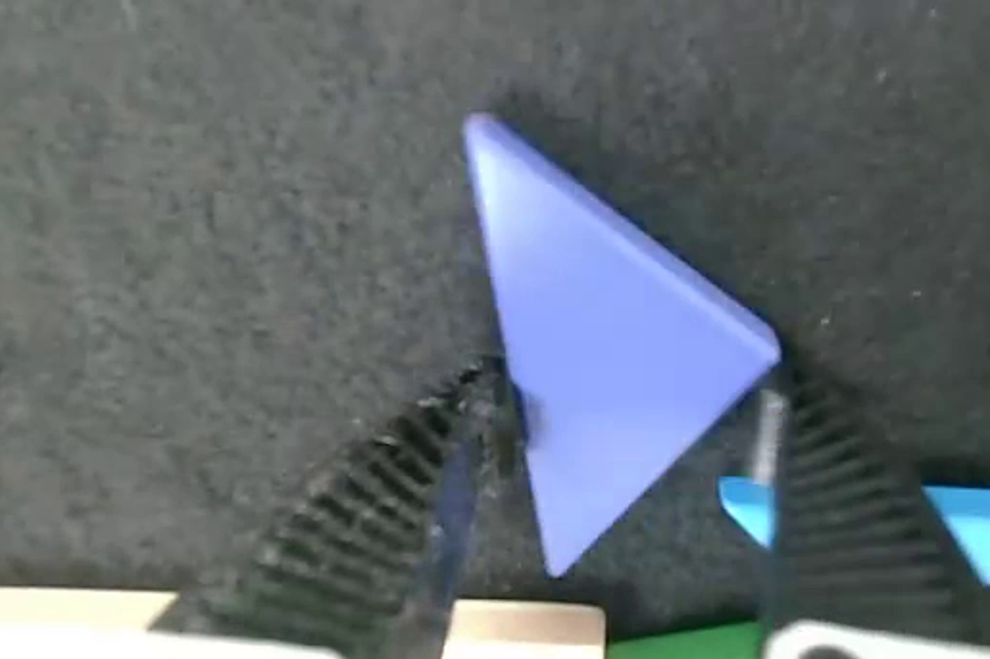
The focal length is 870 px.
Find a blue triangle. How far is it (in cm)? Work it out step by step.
Location: (600, 314)
Opposite edges: (504, 347), (734, 301)
Apparent span = √((734 − 504)² + (347 − 301)²) = 235 px
Physical span ≈ 3.1 cm
Distance from the camera = focal length × physical span / apparent span = 870 × 3.1 / 235 = 11.5 cm
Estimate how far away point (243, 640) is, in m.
0.080
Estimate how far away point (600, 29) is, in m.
0.103
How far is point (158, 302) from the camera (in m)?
0.121
